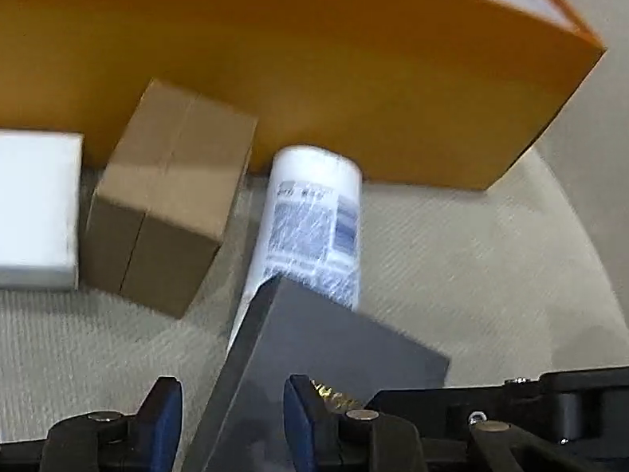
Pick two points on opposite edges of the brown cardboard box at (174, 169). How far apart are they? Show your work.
Real span ≈ 7.6 cm
Edges: (127, 299), (201, 98)
Span in the image = √((201 − 127)² + (299 − 98)²) = 214 px
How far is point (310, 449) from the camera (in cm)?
10.5
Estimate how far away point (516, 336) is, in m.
0.29
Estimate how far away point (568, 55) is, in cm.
23.9
